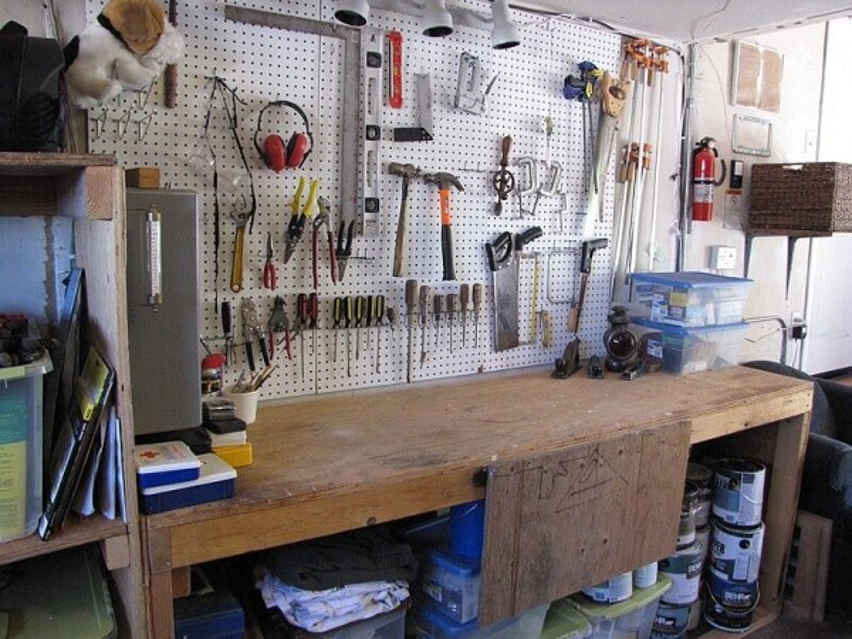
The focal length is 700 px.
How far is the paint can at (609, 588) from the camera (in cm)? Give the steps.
Edge pixels: (583, 595), (632, 576)
Physical span parallel to the image plane ≈ 13.9 cm
Span in the image = √((632 - 583)² + (595 - 576)²) = 53 px
Distance from the camera = focal length × physical span / span in the image = 700 × 13.9 / 53 = 183.6 cm
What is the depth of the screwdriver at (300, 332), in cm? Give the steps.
Edge pixels: (302, 293), (300, 380)
Physical span parallel to the image plane ≈ 22.0 cm
Span in the image = √((302 - 300)² + (380 - 293)²) = 87 px
Distance from the camera = focal length × physical span / span in the image = 700 × 22.0 / 87 = 177.0 cm
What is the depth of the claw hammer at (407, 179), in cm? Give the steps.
Edge pixels: (395, 161), (400, 276)
Physical span parallel to the image plane ≈ 31.3 cm
Span in the image = √((400 - 395)² + (276 - 161)²) = 115 px
Distance from the camera = focal length × physical span / span in the image = 700 × 31.3 / 115 = 190.5 cm
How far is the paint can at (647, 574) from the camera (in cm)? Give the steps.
Edge pixels: (645, 564), (645, 588)
Physical span parallel to the image plane ≈ 6.7 cm
Span in the image = 588 - 564 = 24 px
Distance from the camera = focal length × physical span / span in the image = 700 × 6.7 / 24 = 195.4 cm
